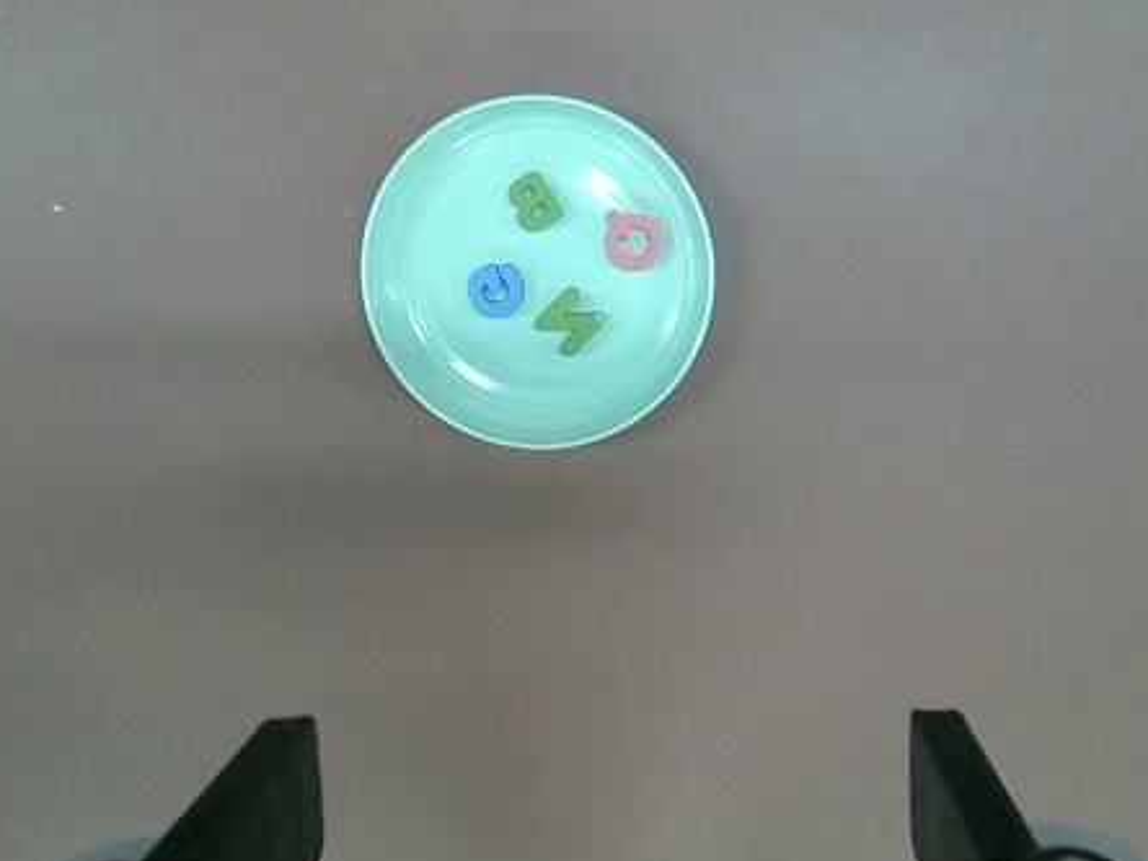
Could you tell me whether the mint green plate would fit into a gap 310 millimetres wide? yes
